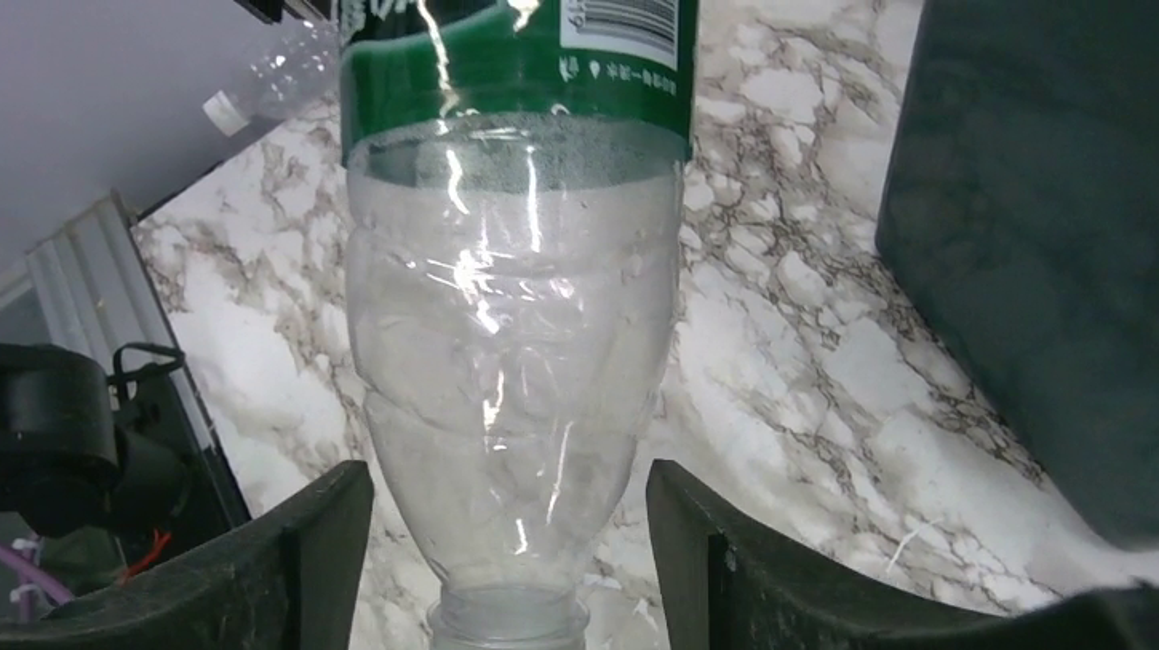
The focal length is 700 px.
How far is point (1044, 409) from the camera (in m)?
0.314
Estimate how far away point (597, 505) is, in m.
0.124
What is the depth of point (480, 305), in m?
0.111
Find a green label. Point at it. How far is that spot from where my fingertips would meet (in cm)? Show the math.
Where the fingertips would meet: pixel (505, 473), depth ~ 14.9 cm
Green label: pixel (445, 56), depth ~ 10.8 cm
Ahead = object depth - fingertip depth = 10.8 - 14.9 = -4.1 cm
Right of the fingertips ~ -0.8 cm
Down from the fingertips ~ -7.0 cm
Total distance = sqrt(ahead**2 + right**2 + down**2) = sqrt((-4.1)**2 + (-0.8)**2 + (-7.0)**2) = 8.2 cm
